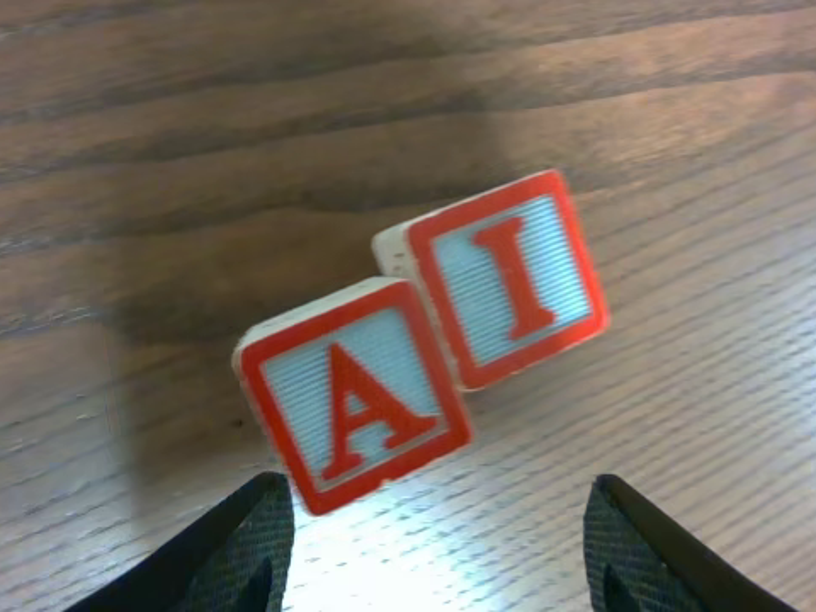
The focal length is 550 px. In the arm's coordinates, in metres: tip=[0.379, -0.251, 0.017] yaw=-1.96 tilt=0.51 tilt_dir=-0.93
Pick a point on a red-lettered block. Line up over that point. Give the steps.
Red-lettered block: pixel (340, 368)
Where the gripper would land: (396, 459)
Gap right in the picture ≈ -0.015 m
Gap up in the picture ≈ 0.024 m
Picture right, in the arm's axes = (cos(yaw), sin(yaw)) = (cos(-1.96), sin(-1.96)) = (-0.379, -0.925)
Picture up, in the arm's axes = (-sin(yaw), cos(yaw)) = (0.925, -0.379)
Move = gap right · picture right + gap up · picture up = -0.015 · (-0.379, -0.925) + 0.024 · (0.925, -0.379) = (0.028, 0.005) m
Goal = tip + move = (0.379, -0.251) + (0.028, 0.005) = (0.407, -0.246) m
Distance to move = √(0.028² + 0.005²) = 0.028 m
Lined up to begin with (within 0.02 m)? 0.028 ≥ 0.02, so no
